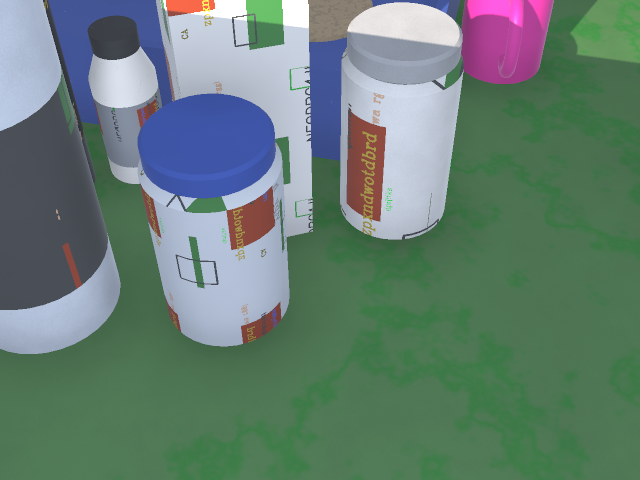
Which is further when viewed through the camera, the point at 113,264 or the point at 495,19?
the point at 495,19

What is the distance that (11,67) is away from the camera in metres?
0.35

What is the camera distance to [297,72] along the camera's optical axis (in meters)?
0.45

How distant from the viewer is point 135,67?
0.52 metres

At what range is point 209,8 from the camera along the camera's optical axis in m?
0.40

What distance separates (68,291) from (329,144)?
216mm

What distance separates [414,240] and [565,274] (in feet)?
0.32

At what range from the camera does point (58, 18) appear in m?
0.72

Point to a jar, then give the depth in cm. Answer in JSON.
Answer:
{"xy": [398, 118], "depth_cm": 45.4}

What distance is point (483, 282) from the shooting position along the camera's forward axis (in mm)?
505

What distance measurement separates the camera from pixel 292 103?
1.506ft

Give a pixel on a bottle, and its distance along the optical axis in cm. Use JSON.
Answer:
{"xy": [121, 91], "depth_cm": 51.6}

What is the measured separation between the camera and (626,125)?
61.2 cm

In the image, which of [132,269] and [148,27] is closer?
[132,269]

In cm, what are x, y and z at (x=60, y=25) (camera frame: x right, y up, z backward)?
(-22.5, 18.6, -71.0)

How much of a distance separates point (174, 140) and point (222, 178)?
0.117ft

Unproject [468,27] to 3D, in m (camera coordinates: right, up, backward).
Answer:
(0.115, 0.165, -0.636)

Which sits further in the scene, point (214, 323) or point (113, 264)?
point (113, 264)

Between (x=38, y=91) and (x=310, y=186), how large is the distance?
186 millimetres
